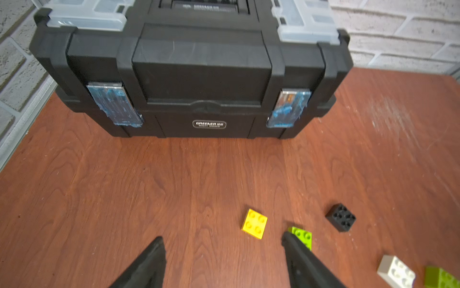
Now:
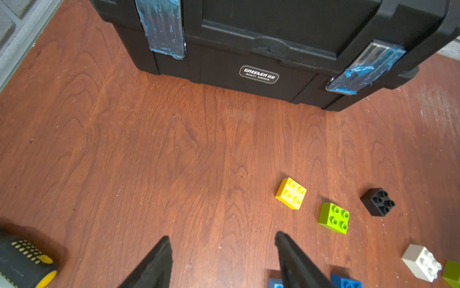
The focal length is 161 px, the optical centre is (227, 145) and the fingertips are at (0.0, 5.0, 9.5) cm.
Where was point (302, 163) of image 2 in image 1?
[264, 191]
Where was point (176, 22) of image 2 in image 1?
[127, 105]
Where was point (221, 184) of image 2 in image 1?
[189, 226]
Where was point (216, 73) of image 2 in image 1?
[175, 129]
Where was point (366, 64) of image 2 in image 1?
[286, 106]
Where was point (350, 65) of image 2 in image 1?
[274, 108]
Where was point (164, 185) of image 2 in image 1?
[136, 236]
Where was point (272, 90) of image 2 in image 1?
[226, 133]
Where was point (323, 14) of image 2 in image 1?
[235, 81]
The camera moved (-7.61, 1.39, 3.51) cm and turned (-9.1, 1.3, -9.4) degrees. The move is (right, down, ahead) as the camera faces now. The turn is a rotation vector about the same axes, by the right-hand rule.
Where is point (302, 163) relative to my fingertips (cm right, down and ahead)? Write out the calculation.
Match in image 1: (264, 191)
Lens distortion: small
Corrected for the turn = (264, 191) rotated by (9.1, -1.3, 9.4) degrees = (253, 169)
Shift in x = 253 - 302 = -49 px
Pixels from centre = 253 - 227 = 26 px
Depth = (focal length × move right - pixels from centre × move ahead) / shift = (161 × (-7.61) - 26 × 3.51) / (-49) = (-1225.21 - 91.26) / (-49) = -1316.47 / (-49) = 26.9 cm
Right of the camera ≈ 12.5 cm
Down from the camera ≈ 2.7 cm
From the fingertips = (right, down, depth) - fingertips = (12.5, 2.7, 26.9) - (0.0, 5.0, 9.5) = (12.5, -2.3, 17.4) cm
Between the fingers? no
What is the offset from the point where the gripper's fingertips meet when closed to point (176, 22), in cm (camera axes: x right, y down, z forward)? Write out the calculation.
Match in image 1: (127, 105)
Lens distortion: small
Corrected for the turn = (127, 105) rotated by (9.1, -1.3, 9.4) degrees = (126, 58)
Shift in x = 126 - 176 = -50 px
Pixels from centre = 126 - 227 = -101 px
Depth = (focal length × move right - pixels from centre × move ahead) / shift = (161 × (-7.61) - (-101) × 3.51) / (-50) = (-1225.21 - (-354.51)) / (-50) = -870.7 / (-50) = 17.4 cm
Right of the camera ≈ -5.6 cm
Down from the camera ≈ -12.4 cm
From the fingertips = (right, down, depth) - fingertips = (-5.6, -12.4, 17.4) - (0.0, 5.0, 9.5) = (-5.6, -17.4, 7.9) cm
Between the fingers? no
